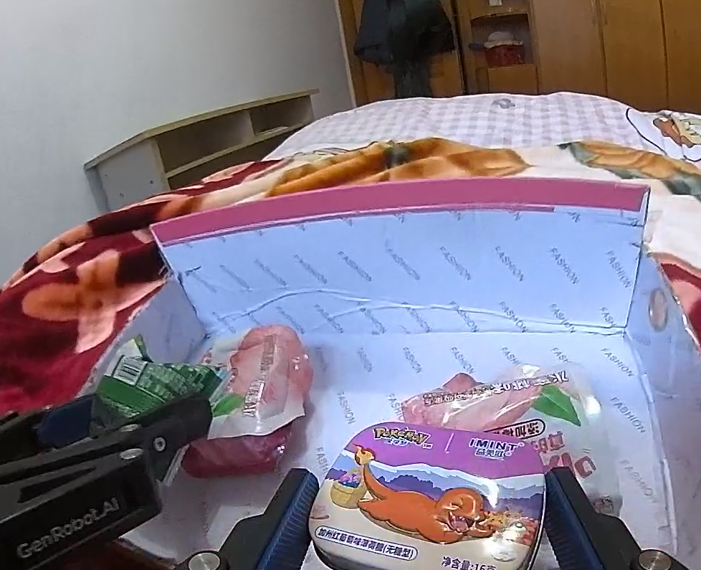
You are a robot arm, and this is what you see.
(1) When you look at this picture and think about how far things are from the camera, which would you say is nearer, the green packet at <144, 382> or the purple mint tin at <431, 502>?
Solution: The purple mint tin sits closer.
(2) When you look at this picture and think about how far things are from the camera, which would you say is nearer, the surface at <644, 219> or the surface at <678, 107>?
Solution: The surface at <644, 219> sits closer.
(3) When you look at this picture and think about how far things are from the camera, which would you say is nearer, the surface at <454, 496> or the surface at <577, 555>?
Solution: The surface at <577, 555> sits closer.
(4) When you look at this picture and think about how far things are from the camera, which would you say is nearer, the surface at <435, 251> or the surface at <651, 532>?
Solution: The surface at <651, 532> sits closer.
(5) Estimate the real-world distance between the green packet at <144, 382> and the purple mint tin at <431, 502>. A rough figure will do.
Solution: About 5 in apart.
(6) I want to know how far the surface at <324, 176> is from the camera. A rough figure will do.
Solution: About 23 in from the camera.
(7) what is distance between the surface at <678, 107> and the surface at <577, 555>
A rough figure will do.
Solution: Roughly 115 in.
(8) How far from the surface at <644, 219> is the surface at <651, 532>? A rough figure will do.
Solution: ~5 in
